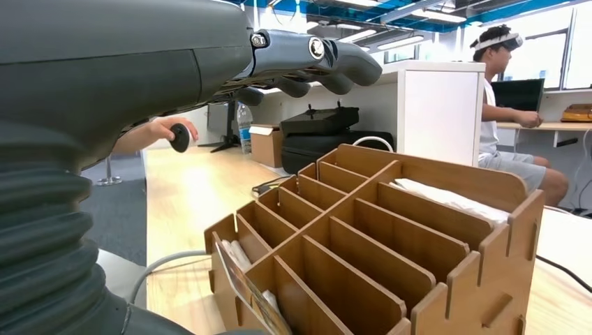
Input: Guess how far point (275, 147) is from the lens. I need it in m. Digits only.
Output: 0.942
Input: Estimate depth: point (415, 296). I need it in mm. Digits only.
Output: 161
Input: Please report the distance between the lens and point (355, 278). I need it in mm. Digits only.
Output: 169
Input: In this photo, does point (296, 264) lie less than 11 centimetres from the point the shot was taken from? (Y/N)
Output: N
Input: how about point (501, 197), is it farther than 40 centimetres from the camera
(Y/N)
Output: N
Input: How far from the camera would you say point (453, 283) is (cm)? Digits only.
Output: 14.7
